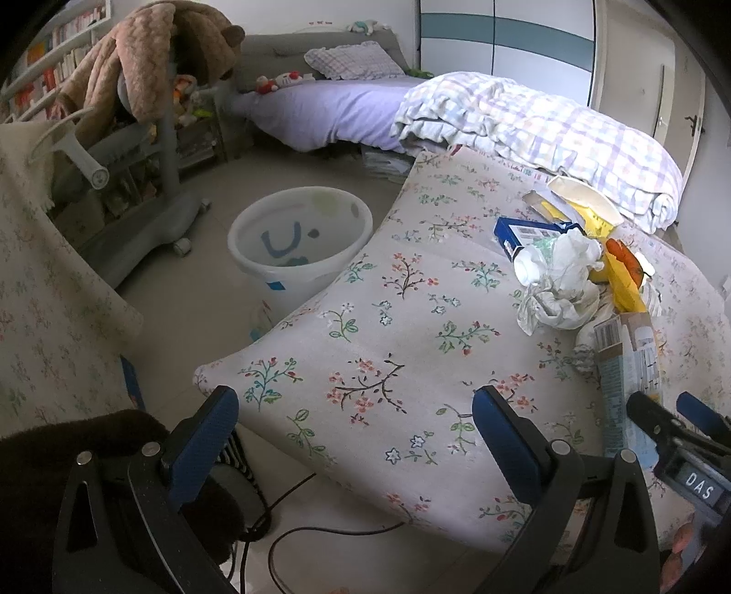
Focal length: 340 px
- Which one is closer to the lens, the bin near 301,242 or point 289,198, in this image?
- Point 289,198 is closer.
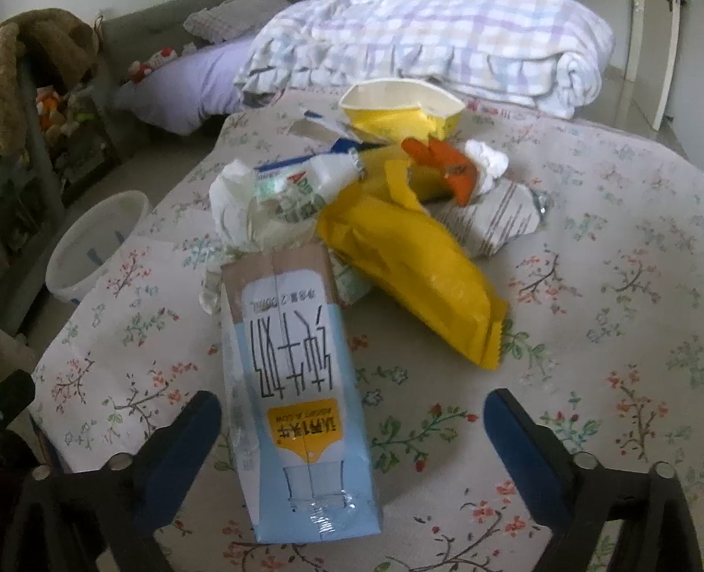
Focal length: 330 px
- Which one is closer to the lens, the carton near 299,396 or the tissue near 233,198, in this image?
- The carton is closer.
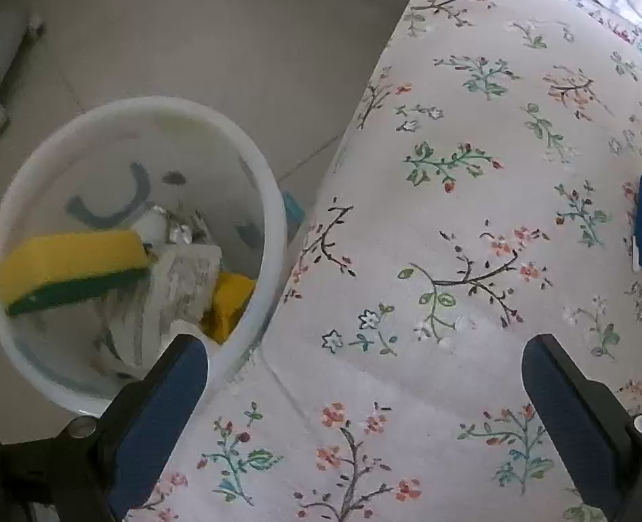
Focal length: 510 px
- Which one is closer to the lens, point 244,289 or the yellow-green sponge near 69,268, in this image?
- The yellow-green sponge near 69,268 is closer.
